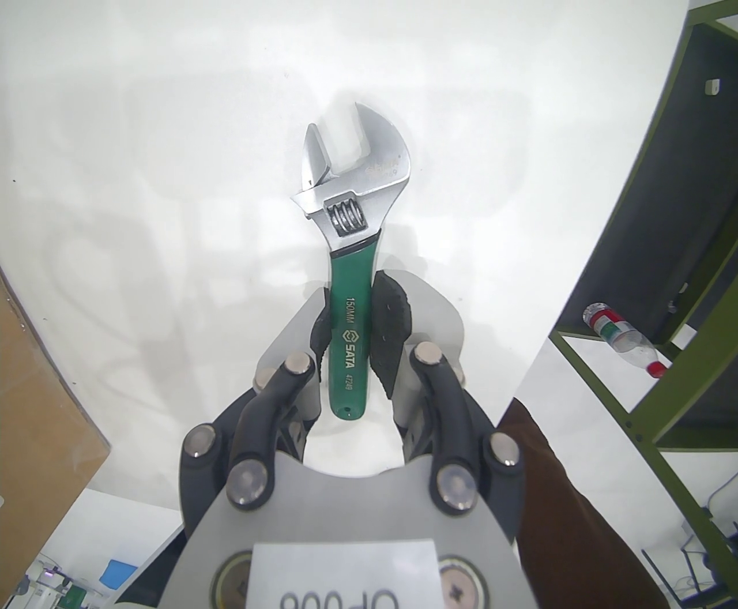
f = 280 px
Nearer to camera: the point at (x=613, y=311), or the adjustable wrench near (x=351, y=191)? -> Looks like the adjustable wrench near (x=351, y=191).
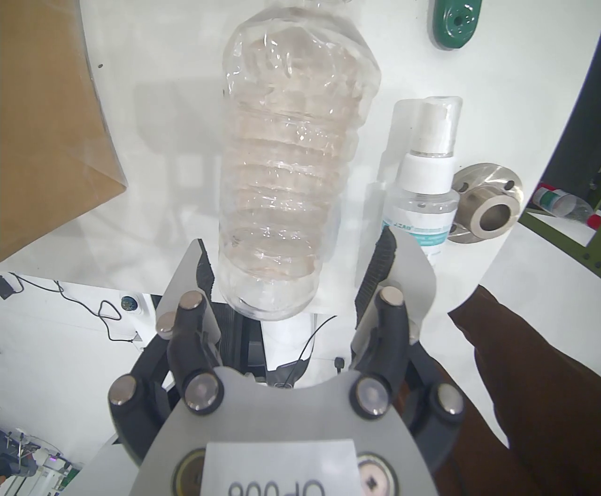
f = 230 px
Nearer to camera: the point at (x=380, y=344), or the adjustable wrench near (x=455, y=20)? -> Looks like the point at (x=380, y=344).
